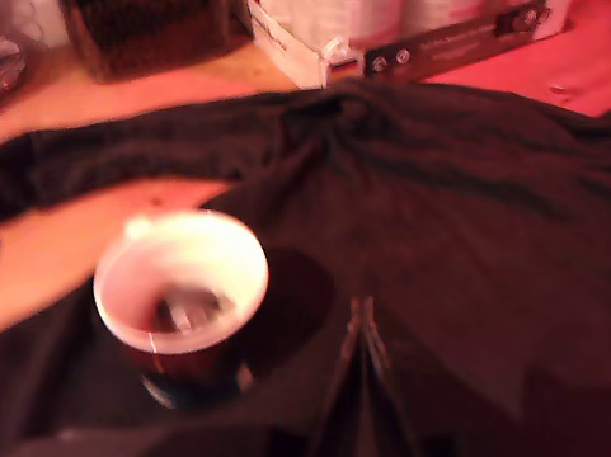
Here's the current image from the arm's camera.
Question: If you had to point to where the cloth near (544, 251) is, would you point left or right of centre?
Answer: Right.

Question: Would tapping the cup from the left move it closer to the middle of the image?
Answer: Yes.

